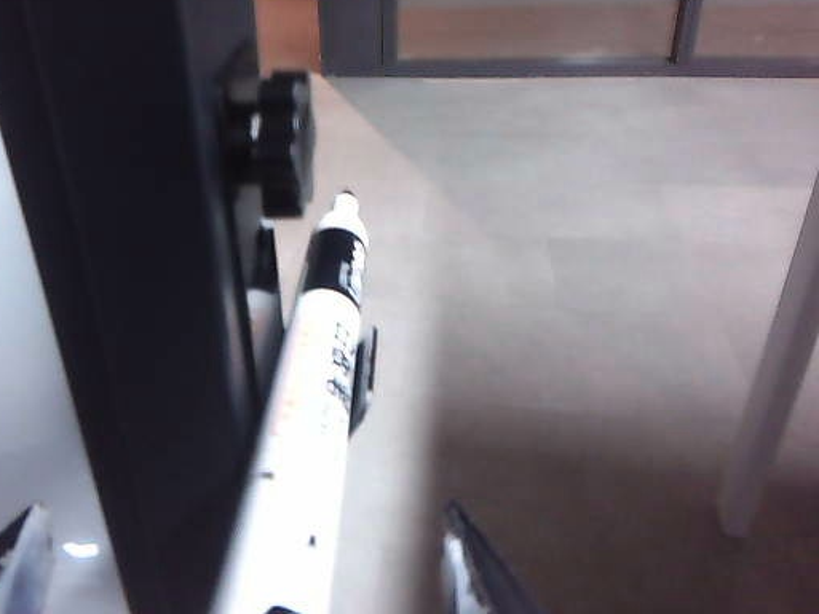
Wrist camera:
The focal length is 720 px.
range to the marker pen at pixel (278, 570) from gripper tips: 0.01 m
